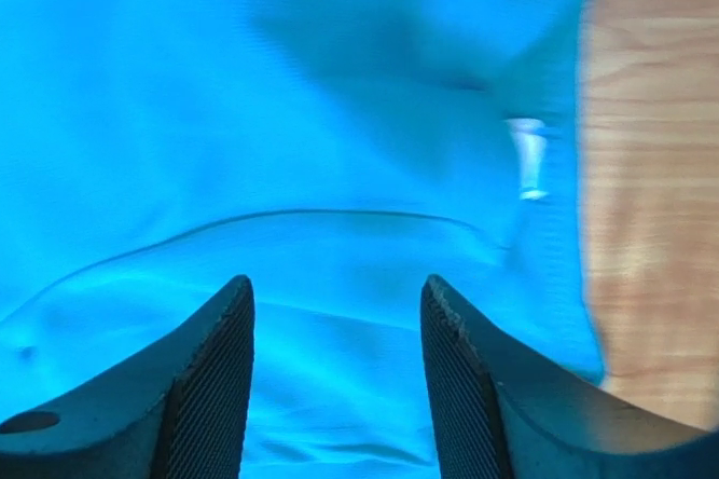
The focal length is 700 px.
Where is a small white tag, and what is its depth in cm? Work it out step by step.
Position in the image: (527, 126)
Endpoints: (524, 118), (538, 198)
Size in pixels = √((538 - 524)² + (198 - 118)²) = 81 px
Physical size ≈ 2.6 cm
Depth = focal length × physical size / size in pixels = 700 × 2.6 / 81 = 22.5 cm
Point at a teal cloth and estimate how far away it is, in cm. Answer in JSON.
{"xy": [43, 105], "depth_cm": 21.0}
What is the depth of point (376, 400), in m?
0.25
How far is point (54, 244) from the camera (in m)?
0.23
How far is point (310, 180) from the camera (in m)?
0.21
